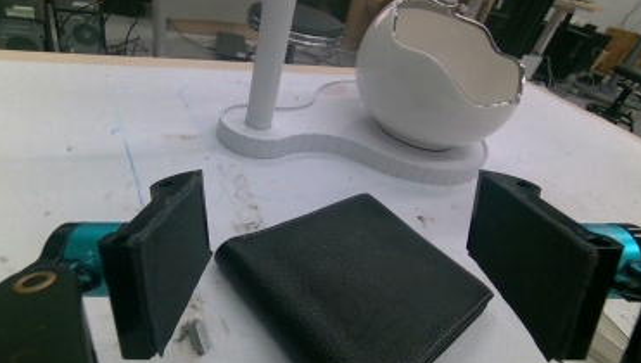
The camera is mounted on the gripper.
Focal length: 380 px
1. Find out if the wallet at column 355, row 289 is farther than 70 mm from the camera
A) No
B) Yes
B
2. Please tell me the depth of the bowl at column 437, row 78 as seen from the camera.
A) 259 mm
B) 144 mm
A
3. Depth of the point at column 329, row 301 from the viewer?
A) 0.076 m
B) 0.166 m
B
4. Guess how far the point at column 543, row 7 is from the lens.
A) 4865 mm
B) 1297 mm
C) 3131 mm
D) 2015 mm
B
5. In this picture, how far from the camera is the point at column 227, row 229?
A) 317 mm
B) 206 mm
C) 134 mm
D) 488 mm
B
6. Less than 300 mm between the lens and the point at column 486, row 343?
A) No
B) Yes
B
